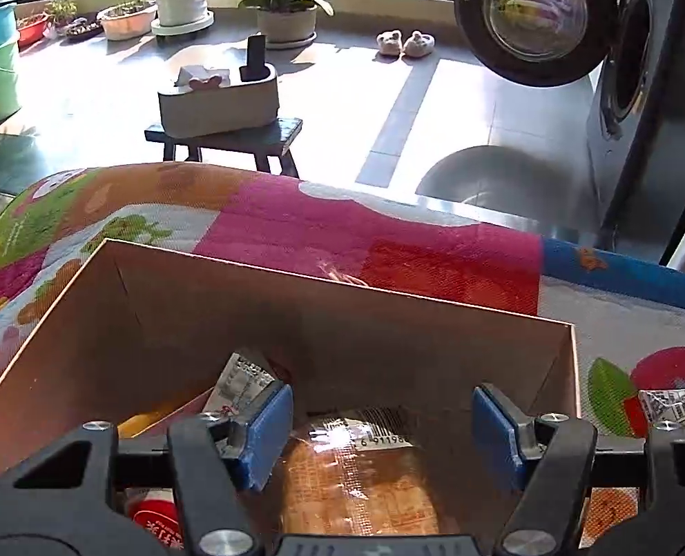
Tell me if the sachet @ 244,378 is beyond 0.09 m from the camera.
Yes
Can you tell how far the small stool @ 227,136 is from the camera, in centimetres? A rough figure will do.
98 cm
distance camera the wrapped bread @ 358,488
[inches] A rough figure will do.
6 in
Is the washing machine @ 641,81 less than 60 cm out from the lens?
No
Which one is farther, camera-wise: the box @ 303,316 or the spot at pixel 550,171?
The spot at pixel 550,171
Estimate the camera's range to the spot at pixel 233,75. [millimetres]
968 mm
